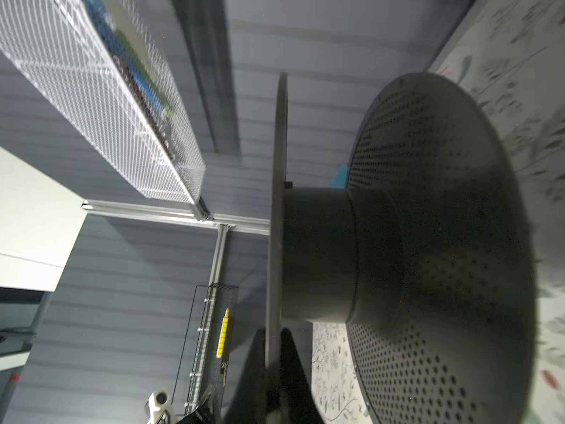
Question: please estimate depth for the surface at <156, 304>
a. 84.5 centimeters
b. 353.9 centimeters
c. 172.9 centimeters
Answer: a

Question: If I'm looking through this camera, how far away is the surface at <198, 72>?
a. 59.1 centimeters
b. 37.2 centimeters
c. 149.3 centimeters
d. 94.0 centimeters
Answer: b

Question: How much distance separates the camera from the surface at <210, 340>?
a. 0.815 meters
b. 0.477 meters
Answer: a

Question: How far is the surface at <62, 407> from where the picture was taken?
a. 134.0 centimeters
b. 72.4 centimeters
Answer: b

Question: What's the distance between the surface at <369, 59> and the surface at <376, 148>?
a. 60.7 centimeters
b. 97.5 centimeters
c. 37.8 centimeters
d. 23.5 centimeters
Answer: d

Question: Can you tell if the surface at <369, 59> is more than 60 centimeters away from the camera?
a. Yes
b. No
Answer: b

